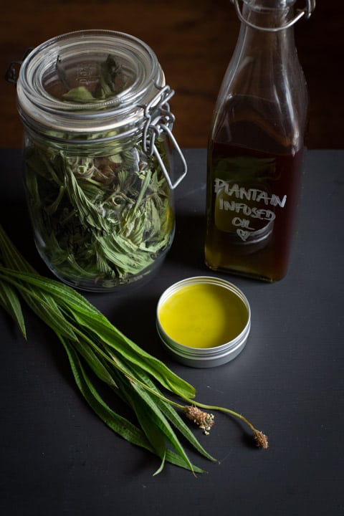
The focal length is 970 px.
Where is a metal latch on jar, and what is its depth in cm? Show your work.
Pixel: (160, 127)
Endpoints: (155, 85), (171, 189)
Size in pixels = √((171 − 155)² + (189 − 85)²) = 105 px
True size ≈ 7.0 cm
Distance from the camera = focal length × true size / size in pixels = 970 × 7.0 / 105 = 64.7 cm
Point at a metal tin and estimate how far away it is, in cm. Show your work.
Pixel: (189, 314)
Endpoints: (182, 362), (228, 282)
Size in pixels = √((228 − 182)² + (362 − 282)²) = 92 px
True size ≈ 6.4 cm
Distance from the camera = focal length × true size / size in pixels = 970 × 6.4 / 92 = 67.5 cm
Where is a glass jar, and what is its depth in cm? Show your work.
Pixel: (99, 157)
Endpoints: (88, 30), (110, 290)
Size in pixels = √((110 − 88)² + (290 − 30)²) = 261 px
True size ≈ 18.0 cm
Distance from the camera = focal length × true size / size in pixels = 970 × 18.0 / 261 = 66.9 cm
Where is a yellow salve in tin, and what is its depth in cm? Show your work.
Pixel: (203, 315)
Endpoints: (158, 315), (247, 314)
Size in pixels = √((247 − 158)² + (315 − 314)²) = 89 px
True size ≈ 6.2 cm
Distance from the camera = focal length × true size / size in pixels = 970 × 6.2 / 89 = 67.6 cm
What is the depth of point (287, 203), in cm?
66.2
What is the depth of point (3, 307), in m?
0.709
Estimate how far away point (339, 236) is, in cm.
75.3
